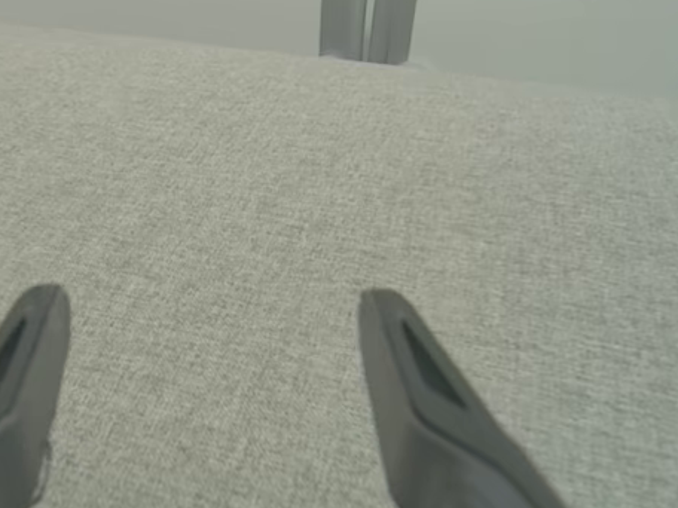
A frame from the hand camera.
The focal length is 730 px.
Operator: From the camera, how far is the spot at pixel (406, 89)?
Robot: around 31.3 cm
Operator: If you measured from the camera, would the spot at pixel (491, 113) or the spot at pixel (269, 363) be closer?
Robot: the spot at pixel (269, 363)
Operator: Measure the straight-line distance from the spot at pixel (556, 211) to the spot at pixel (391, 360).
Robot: around 15.5 cm
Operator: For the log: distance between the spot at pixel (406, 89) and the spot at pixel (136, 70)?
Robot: around 11.5 cm
